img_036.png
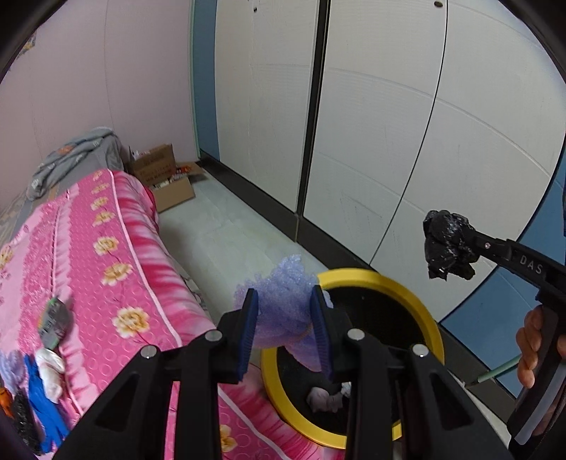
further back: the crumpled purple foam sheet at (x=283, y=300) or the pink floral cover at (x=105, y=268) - The pink floral cover.
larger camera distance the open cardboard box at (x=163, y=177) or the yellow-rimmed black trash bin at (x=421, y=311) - The open cardboard box.
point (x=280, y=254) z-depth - 107.9cm.
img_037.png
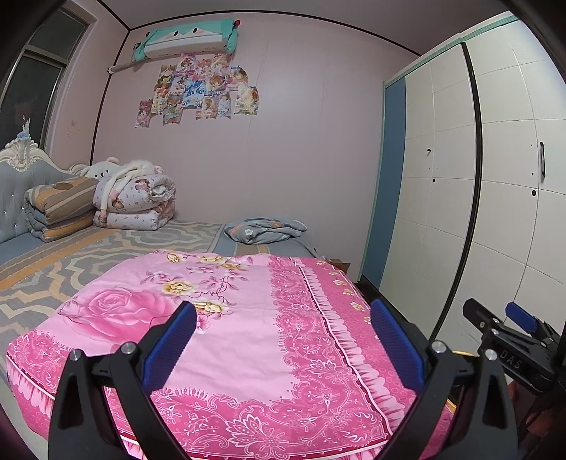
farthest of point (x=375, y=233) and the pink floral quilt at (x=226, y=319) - Point (x=375, y=233).
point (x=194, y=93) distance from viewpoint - 153.0cm.
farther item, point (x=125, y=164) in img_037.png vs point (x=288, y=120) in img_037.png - Point (x=288, y=120) in img_037.png.
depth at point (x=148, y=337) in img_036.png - 20.2cm.
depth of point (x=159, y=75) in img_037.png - 142.0cm.
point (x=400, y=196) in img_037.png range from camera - 147.0cm.
